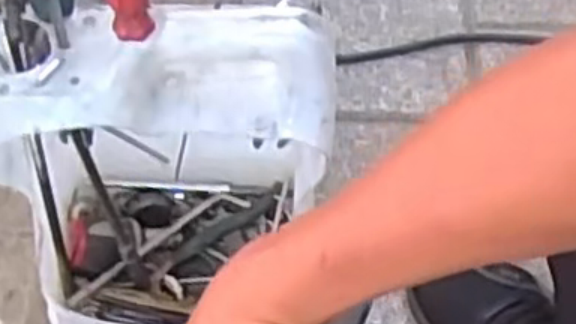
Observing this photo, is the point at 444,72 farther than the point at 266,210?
Yes

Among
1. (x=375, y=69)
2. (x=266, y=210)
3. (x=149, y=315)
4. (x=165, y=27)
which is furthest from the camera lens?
(x=375, y=69)

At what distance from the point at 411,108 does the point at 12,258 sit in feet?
1.346

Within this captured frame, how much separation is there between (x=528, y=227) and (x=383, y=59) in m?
0.619

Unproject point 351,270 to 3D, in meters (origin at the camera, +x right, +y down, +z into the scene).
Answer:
(0.028, 0.047, 0.417)

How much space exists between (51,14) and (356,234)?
0.924 feet

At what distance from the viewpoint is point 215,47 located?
578mm

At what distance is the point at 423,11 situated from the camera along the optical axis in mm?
1033

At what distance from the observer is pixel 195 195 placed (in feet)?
2.930

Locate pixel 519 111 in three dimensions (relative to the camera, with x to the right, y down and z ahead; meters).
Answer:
(0.090, -0.020, 0.371)

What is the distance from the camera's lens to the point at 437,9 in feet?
3.400

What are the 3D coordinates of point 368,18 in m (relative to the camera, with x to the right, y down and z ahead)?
(0.086, -0.154, 1.026)

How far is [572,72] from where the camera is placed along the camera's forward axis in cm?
36.2

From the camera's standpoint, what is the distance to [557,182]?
373mm

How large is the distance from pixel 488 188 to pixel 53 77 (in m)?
0.307

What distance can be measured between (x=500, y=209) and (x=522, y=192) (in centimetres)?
1.2

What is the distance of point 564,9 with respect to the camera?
1042 mm

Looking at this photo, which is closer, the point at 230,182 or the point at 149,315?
the point at 149,315

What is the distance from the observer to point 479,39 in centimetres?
100.9

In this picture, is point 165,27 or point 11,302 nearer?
point 165,27

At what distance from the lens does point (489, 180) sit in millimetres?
380

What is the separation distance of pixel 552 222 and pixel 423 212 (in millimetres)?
52

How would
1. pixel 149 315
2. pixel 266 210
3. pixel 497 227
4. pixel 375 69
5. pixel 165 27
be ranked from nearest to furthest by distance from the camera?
1. pixel 497 227
2. pixel 165 27
3. pixel 149 315
4. pixel 266 210
5. pixel 375 69
